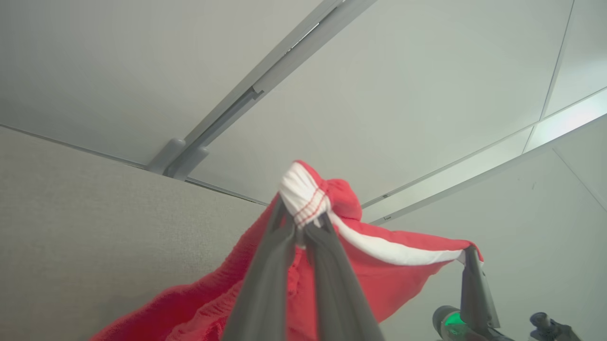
The distance between the lens and the point at [105, 318] is 23.8 cm.
The estimated distance from the point at [131, 288] to the point at [111, 230] is 7.8 cm.
Seen from the camera, the point at [111, 230] lies at a depth of 29.1 cm.
